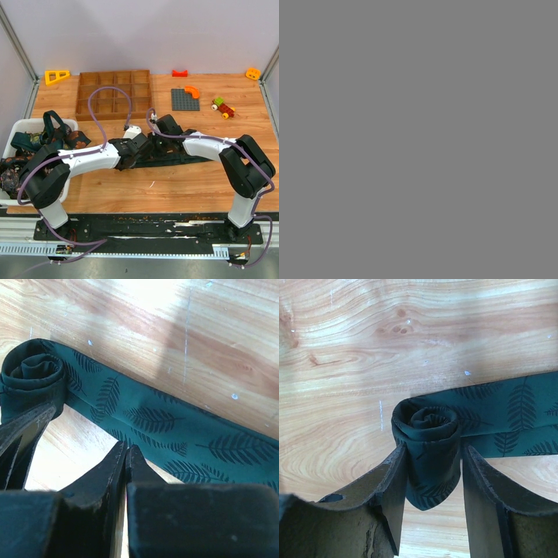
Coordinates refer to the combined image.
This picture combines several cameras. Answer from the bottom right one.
<question>Say the depth of the roll @ column 426, row 439.</question>
<answer>About 137 mm</answer>
